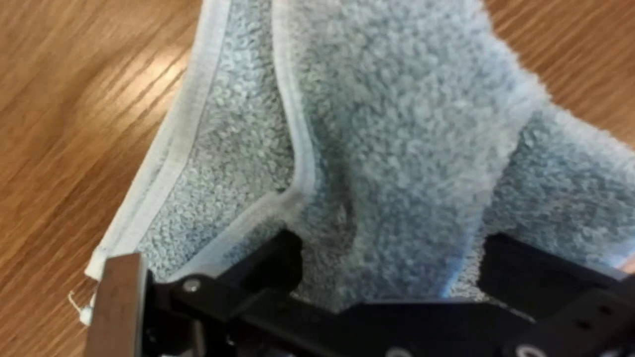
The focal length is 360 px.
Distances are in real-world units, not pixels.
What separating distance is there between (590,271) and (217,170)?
4.95 inches

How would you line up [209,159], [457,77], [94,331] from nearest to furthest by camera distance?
[94,331]
[457,77]
[209,159]

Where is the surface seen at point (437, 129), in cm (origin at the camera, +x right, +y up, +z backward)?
(3.9, 1.7, -12.0)

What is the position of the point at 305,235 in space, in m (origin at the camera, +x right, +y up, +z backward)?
(-0.005, -0.022, -0.143)

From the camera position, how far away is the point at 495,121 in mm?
119

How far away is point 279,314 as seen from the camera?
8.6 cm

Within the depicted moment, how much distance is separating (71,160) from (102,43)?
0.048m

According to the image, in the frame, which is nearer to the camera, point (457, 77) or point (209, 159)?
point (457, 77)

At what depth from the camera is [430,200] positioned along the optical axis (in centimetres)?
12.6

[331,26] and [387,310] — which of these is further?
[331,26]

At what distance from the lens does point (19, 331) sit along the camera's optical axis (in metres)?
0.172

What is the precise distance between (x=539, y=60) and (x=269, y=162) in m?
0.101

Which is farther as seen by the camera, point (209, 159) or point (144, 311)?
point (209, 159)

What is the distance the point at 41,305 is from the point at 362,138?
16.5 cm

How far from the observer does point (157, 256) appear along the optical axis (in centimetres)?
15.1

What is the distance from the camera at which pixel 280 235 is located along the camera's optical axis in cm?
13.8

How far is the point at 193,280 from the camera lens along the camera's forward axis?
0.101 m

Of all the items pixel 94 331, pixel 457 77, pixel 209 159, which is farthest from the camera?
pixel 209 159

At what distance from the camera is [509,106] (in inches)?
4.64

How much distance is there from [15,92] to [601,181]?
20.8 centimetres

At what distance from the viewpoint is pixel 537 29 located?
0.121m

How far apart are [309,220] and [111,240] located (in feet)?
0.272

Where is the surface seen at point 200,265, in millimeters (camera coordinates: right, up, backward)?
(-49, -35, -150)
